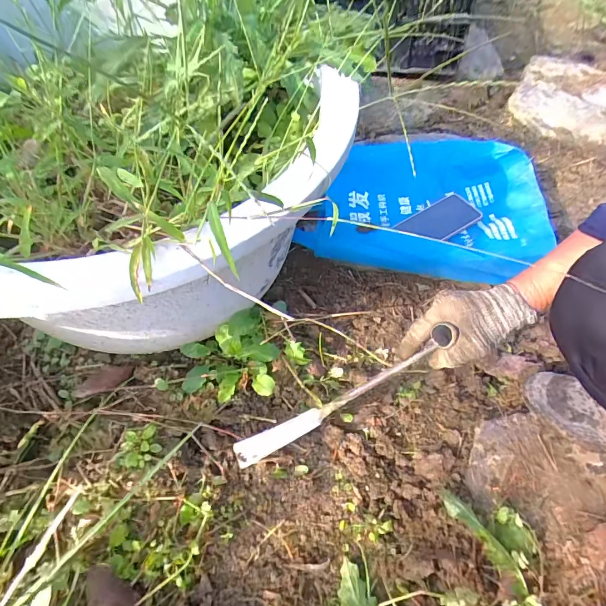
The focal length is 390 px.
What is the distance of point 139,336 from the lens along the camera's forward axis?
481mm

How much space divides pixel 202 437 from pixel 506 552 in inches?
15.57

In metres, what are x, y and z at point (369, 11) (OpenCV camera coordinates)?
(0.141, -0.619, 0.834)

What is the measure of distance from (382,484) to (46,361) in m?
0.514

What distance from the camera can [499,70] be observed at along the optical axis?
992mm

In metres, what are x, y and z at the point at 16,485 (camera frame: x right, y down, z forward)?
(-0.354, 0.226, 0.484)

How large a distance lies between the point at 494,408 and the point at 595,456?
13.2 cm

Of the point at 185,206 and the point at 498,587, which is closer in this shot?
the point at 185,206

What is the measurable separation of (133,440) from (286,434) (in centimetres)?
18.9

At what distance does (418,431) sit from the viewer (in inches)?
22.42

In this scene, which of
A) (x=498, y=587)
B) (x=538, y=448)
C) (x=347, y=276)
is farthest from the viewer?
(x=347, y=276)

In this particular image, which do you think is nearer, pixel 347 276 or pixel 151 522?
pixel 151 522

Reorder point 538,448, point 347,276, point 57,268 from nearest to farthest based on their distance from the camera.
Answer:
1. point 57,268
2. point 538,448
3. point 347,276

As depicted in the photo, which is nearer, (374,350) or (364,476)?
(364,476)

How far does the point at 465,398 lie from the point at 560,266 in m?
0.288

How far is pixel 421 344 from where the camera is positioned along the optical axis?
44.2 cm

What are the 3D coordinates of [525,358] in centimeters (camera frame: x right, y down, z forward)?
(35.4, 8.9, 62.5)

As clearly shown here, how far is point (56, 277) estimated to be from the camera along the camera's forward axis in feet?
1.014

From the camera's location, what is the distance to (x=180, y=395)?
0.563 metres

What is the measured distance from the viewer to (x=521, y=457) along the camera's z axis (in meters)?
0.527

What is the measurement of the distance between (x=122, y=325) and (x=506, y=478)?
524mm

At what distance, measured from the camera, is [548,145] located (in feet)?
2.838

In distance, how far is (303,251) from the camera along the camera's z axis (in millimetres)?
734
